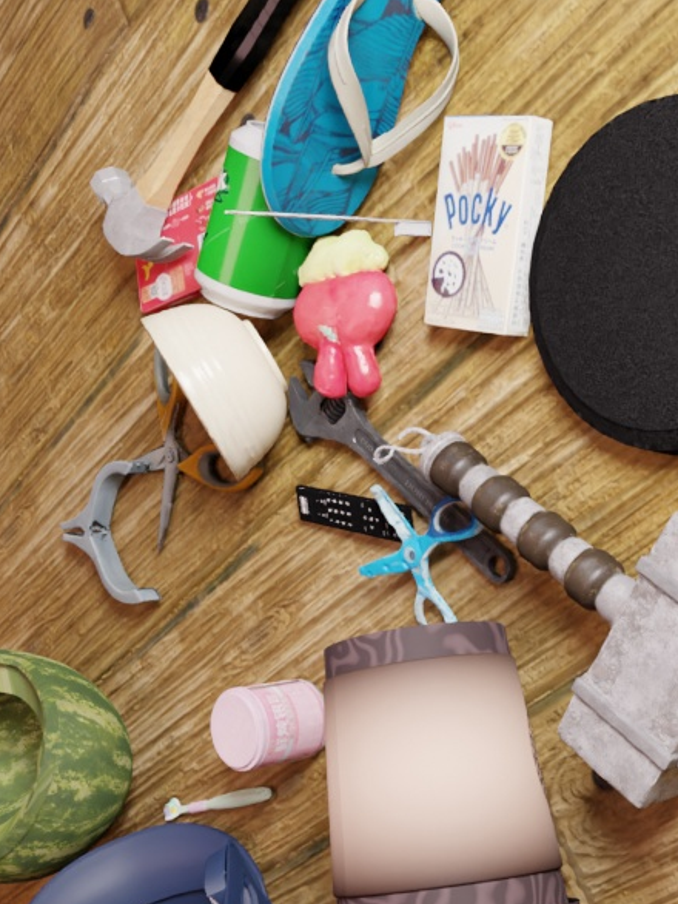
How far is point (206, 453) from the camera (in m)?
1.270
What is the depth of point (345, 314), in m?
1.069
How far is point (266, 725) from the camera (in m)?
1.119
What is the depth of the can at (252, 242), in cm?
112.8
